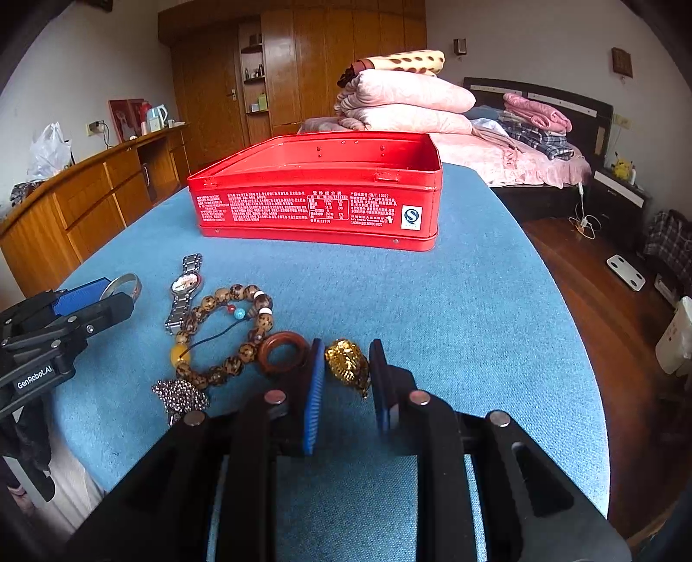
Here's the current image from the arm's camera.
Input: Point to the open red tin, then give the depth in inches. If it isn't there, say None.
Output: x=320, y=208, 8.2 inches
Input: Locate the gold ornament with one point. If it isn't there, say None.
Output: x=346, y=368
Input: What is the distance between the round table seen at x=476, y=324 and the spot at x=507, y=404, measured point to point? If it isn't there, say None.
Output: 2.2 inches
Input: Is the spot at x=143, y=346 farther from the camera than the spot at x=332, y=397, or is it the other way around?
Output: the spot at x=143, y=346
